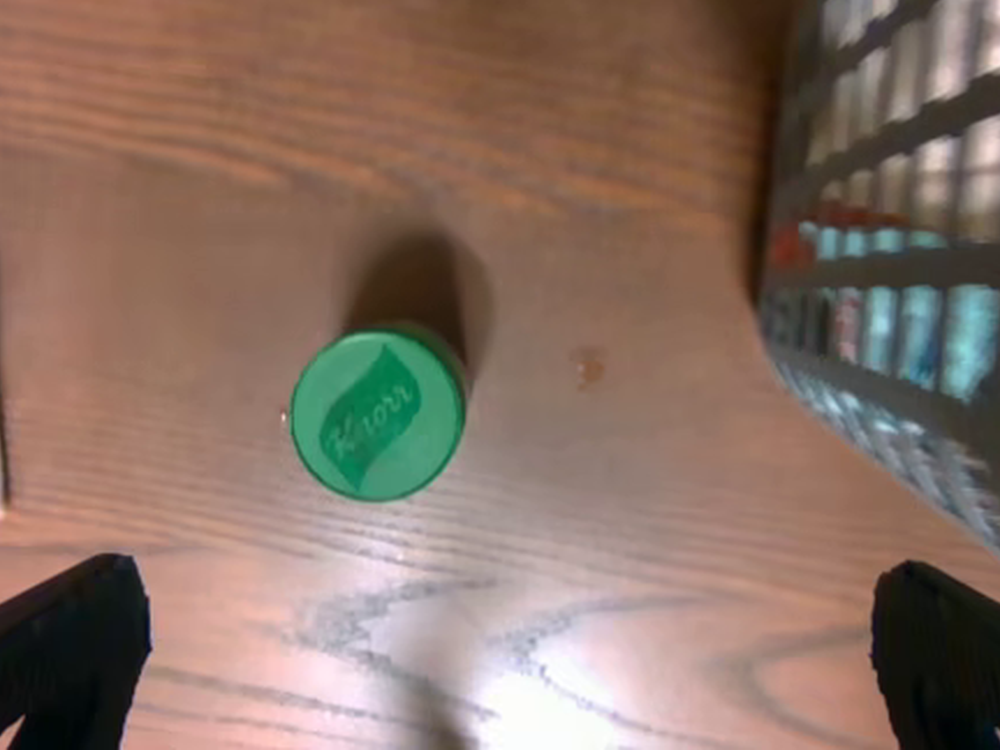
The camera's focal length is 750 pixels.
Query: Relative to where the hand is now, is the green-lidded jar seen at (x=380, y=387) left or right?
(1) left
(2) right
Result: (1)
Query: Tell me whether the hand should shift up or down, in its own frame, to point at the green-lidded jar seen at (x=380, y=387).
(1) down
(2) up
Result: (1)
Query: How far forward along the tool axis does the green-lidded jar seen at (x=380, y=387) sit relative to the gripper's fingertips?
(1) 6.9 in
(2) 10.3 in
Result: (1)
